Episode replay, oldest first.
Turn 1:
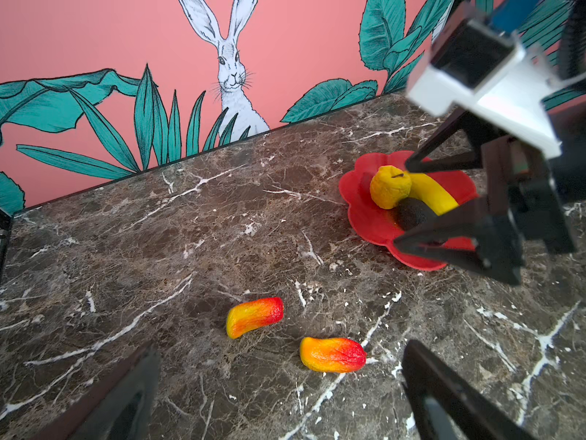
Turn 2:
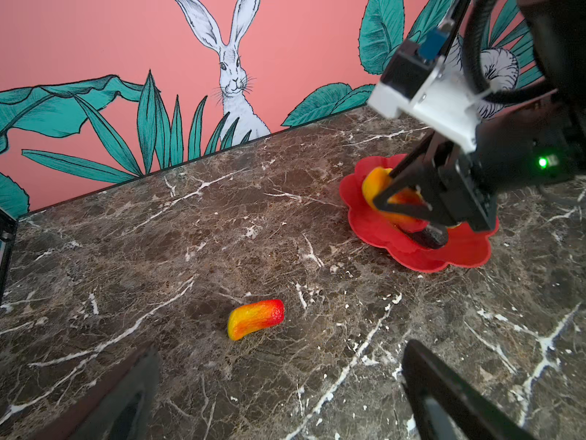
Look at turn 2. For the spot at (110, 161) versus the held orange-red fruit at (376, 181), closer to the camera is the held orange-red fruit at (376, 181).
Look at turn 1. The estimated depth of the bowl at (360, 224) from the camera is 43.3cm.
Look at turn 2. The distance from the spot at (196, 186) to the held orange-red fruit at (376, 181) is 38.4cm.
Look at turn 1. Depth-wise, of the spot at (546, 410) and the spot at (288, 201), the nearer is the spot at (546, 410).
